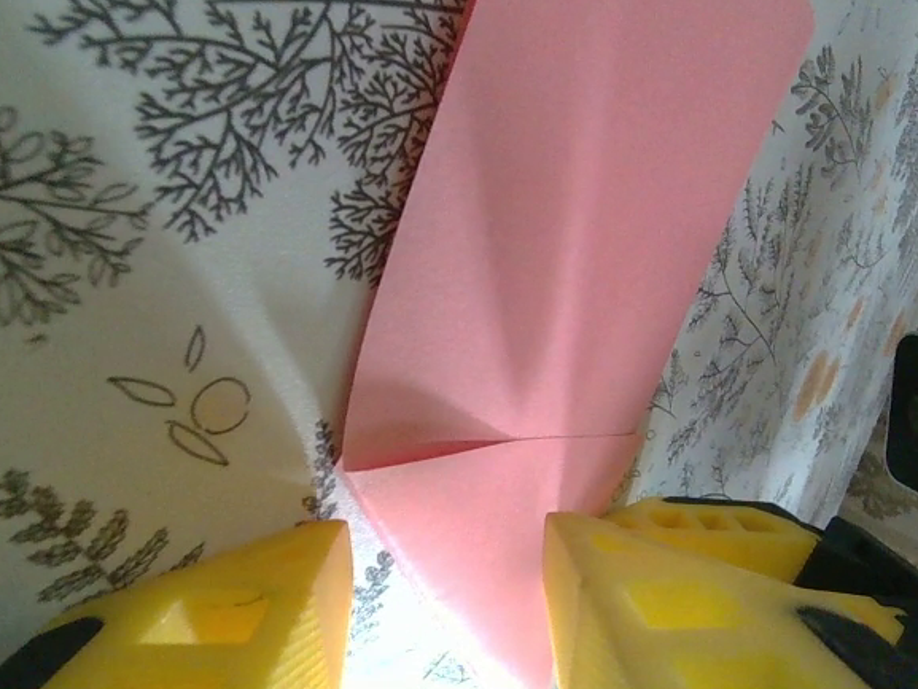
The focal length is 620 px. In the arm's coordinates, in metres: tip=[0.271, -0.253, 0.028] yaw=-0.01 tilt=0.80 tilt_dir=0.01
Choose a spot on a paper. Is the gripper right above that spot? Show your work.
Paper: at (624, 70)
Going straight down, the gripper lands at: (394, 507)
Gap right in the picture ≈ 0.053 m
Gap up in the picture ≈ 0.064 m
Picture right, in the arm's axes = (cos(yaw), sin(yaw)) = (cos(-0.01), sin(-0.01)) = (1.000, -0.010)
Picture up, in the arm's axes = (-sin(yaw), cos(yaw)) = (0.010, 1.000)
Move = gap right · picture right + gap up · picture up = 0.053 · (1.000, -0.010) + 0.064 · (0.010, 1.000) = (0.054, 0.063) m
Goal = tip + move = (0.271, -0.253) + (0.054, 0.063) = (0.325, -0.190) m
Length of the move = √(0.054² + 0.063²) = 0.083 m
Lined up (within 0.02 m)? 0.083 ≥ 0.02, so no
